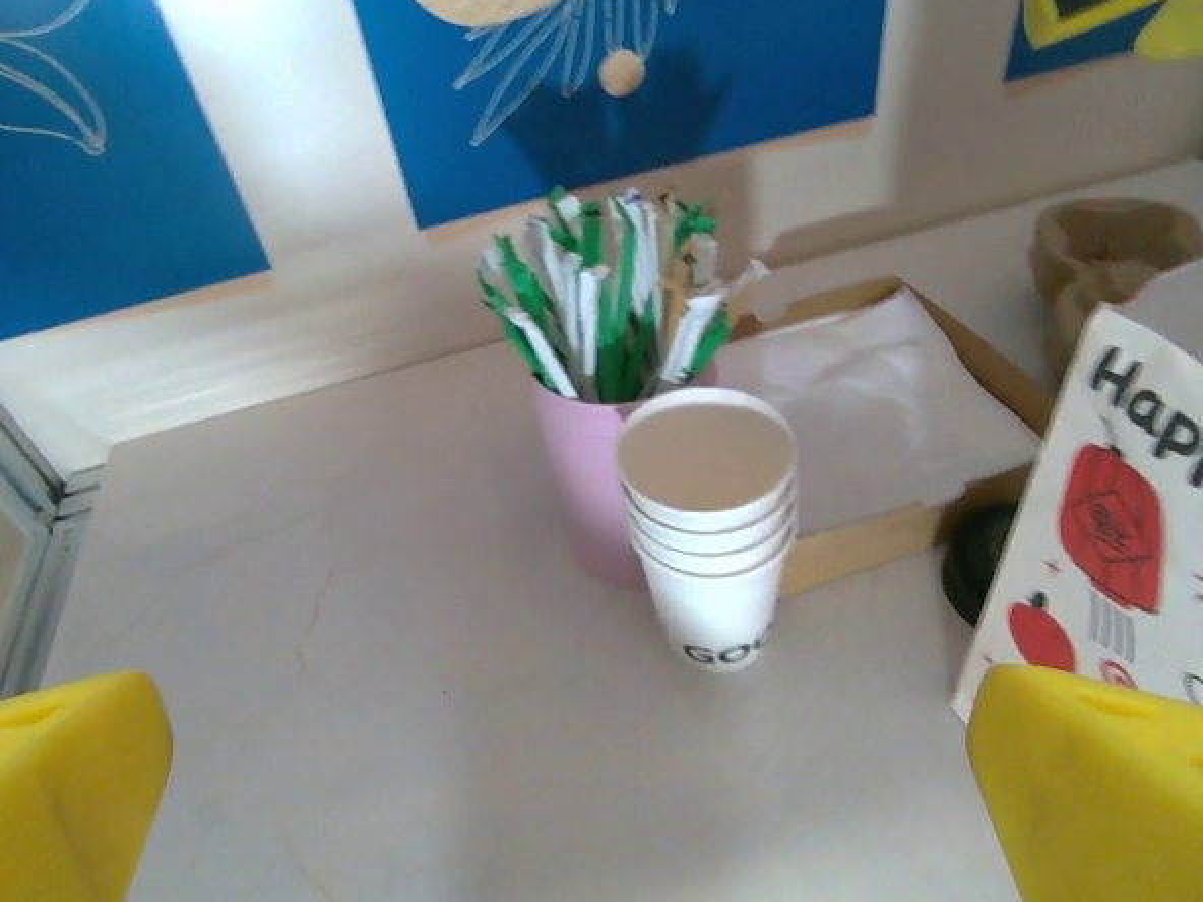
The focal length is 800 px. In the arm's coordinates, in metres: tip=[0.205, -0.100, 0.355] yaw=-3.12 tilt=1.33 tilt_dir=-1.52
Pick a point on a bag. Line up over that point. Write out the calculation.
Bag: at (1122, 517)
Spot straight below the gripper: below the picture
Gap right in the picture ≈ 0.176 m
Gap up in the picture ≈ 0.137 m
Picture right, in the arm's axes = (cos(yaw), sin(yaw)) = (cos(-3.12), sin(-3.12)) = (-1.000, -0.022)
Picture up, in the arm's axes = (-sin(yaw), cos(yaw)) = (0.022, -1.000)
Move = gap right * picture right + gap up * picture up = 0.176 * (-1.000, -0.022) + 0.137 * (0.022, -1.000) = (-0.173, -0.141) m
Goal = tip + move = (0.205, -0.100) + (-0.173, -0.141) = (0.032, -0.241) m
Length of the move = sqrt((-0.173)^2 + (-0.141)^2) = 0.223 m
Lined up before the move (within 0.02 m)? 0.223 >= 0.02, so no
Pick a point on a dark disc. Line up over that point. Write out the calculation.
Dark disc: at (970, 561)
Spot straight below the gripper: below the picture
Gap right in the picture ≈ 0.202 m
Gap up in the picture ≈ 0.254 m
Picture right, in the arm's axes = (cos(yaw), sin(yaw)) = (cos(-3.12), sin(-3.12)) = (-1.000, -0.022)
Picture up, in the arm's axes = (-sin(yaw), cos(yaw)) = (0.022, -1.000)
Move = gap right * picture right + gap up * picture up = 0.202 * (-1.000, -0.022) + 0.254 * (0.022, -1.000) = (-0.196, -0.258) m
Goal = tip + move = (0.205, -0.100) + (-0.196, -0.258) = (0.009, -0.358) m
Length of the move = sqrt((-0.196)^2 + (-0.258)^2) = 0.324 m
Lined up before the move (within 0.02 m)? 0.324 >= 0.02, so no
